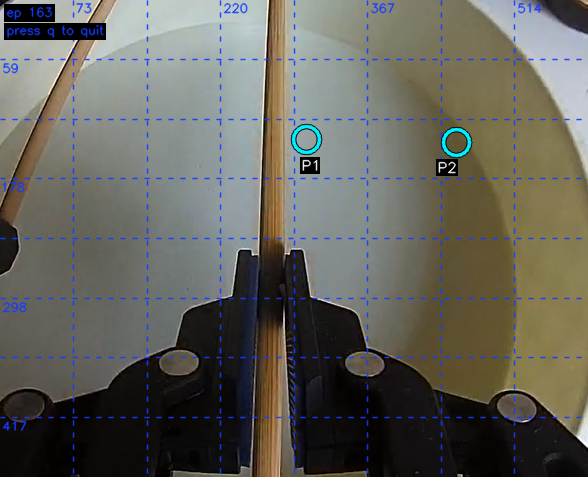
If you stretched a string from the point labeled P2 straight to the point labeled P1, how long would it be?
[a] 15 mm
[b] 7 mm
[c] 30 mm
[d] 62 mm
d

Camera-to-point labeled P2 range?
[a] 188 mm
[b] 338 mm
a

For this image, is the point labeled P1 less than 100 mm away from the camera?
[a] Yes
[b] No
b

